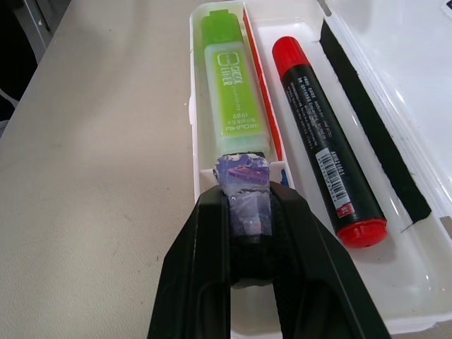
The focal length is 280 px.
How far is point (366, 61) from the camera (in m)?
0.16
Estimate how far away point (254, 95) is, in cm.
14.4
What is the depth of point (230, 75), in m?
0.15
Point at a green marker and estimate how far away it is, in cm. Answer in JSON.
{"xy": [239, 120], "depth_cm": 13.4}
